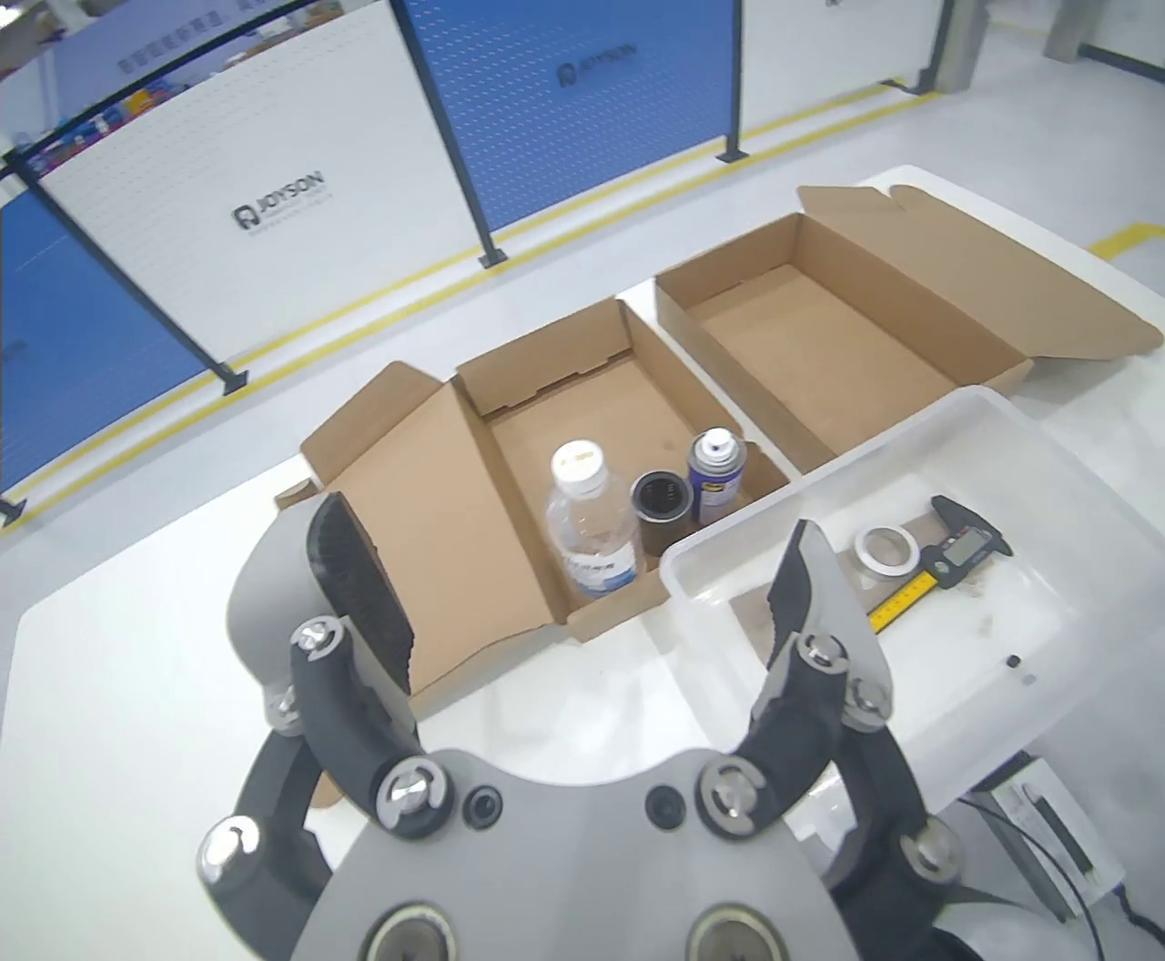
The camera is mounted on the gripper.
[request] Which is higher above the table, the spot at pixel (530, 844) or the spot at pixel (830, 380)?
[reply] the spot at pixel (530, 844)
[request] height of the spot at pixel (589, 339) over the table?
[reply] roughly 4.0 cm
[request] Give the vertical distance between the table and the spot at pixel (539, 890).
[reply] roughly 32.1 cm
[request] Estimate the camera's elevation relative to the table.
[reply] roughly 38.6 cm
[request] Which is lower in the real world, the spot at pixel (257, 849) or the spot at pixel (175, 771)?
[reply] the spot at pixel (175, 771)
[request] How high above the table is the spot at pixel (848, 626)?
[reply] roughly 28.3 cm
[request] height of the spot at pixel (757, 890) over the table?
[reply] roughly 31.6 cm
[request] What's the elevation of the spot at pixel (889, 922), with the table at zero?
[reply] roughly 30.4 cm
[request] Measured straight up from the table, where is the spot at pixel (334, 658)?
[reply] roughly 31.1 cm
